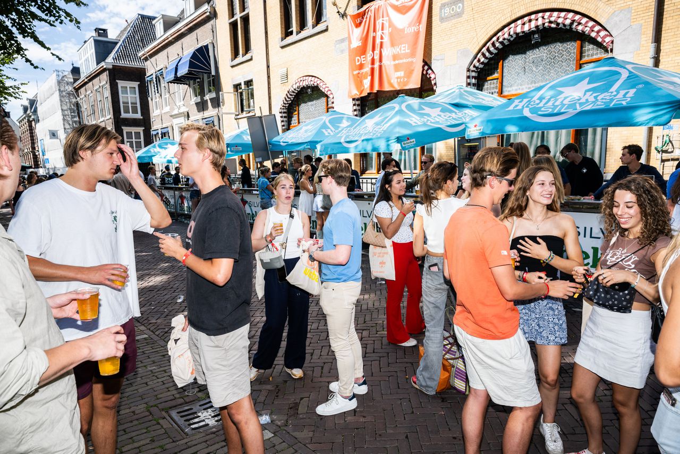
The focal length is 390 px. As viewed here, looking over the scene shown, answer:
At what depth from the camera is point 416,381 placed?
3.75 meters

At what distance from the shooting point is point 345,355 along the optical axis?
324cm

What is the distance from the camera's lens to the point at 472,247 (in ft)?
7.40

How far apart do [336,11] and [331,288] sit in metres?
13.9

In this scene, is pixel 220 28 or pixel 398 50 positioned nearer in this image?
pixel 398 50

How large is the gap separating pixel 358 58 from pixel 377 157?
3.48m

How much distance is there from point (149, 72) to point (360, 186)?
24.3 metres

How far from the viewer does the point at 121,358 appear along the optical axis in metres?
2.68

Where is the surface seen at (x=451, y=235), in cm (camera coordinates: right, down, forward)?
(70, 6, 244)

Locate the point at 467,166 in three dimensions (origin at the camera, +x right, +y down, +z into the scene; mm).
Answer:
(1578, -745, 4801)

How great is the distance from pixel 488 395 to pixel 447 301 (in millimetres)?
1944

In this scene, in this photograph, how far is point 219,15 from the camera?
20.1 metres

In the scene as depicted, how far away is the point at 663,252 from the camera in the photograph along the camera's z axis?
6.45 ft

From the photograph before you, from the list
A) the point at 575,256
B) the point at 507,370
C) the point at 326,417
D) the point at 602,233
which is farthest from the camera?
the point at 602,233

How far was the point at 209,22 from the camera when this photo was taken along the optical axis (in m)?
21.0

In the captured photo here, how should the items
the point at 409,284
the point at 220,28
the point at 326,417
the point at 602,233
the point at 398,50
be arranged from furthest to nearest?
the point at 220,28, the point at 398,50, the point at 602,233, the point at 409,284, the point at 326,417

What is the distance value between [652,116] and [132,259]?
16.7ft

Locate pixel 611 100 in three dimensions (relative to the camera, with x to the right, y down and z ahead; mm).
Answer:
(2951, -1370, 4223)

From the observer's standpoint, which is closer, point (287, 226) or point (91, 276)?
point (91, 276)

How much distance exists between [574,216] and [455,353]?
11.6ft

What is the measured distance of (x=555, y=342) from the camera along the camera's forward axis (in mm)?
2699

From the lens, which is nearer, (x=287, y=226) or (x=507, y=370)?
(x=507, y=370)

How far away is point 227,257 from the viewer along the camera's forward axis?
7.36ft
